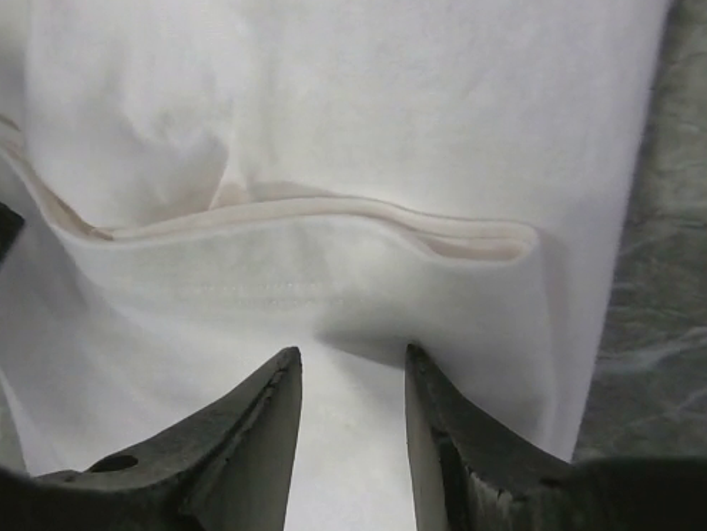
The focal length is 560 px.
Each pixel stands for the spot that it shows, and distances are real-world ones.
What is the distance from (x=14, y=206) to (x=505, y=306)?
0.18 meters

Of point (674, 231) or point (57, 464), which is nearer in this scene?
point (674, 231)

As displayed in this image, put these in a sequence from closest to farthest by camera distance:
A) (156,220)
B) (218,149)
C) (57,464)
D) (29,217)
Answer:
(218,149) → (156,220) → (29,217) → (57,464)

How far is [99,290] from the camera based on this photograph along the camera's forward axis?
0.20 m

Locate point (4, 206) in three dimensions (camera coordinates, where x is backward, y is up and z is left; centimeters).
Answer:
(-19.6, 2.0, 11.9)

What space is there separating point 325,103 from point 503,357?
0.231ft

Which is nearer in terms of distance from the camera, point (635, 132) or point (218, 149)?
point (635, 132)

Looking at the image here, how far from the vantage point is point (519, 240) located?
0.379 ft

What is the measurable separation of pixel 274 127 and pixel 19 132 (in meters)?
0.10

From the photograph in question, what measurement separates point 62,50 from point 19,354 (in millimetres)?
163

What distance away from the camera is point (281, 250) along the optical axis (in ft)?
0.48

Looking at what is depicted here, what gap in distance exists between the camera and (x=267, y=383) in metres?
0.12

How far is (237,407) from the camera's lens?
101mm

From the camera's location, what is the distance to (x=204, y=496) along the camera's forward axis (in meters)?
0.07

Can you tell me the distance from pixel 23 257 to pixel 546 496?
23.6cm

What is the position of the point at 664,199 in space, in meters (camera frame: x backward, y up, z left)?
(-0.103, 0.012, -0.058)

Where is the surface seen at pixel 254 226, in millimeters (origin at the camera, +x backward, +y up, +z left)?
(-145, 10, 25)

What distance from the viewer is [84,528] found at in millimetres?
47

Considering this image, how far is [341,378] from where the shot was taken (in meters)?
0.16

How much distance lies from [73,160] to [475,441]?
147mm

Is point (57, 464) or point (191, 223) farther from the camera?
point (57, 464)

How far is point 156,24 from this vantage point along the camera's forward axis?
142mm

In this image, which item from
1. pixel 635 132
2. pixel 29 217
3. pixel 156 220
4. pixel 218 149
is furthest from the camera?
pixel 29 217
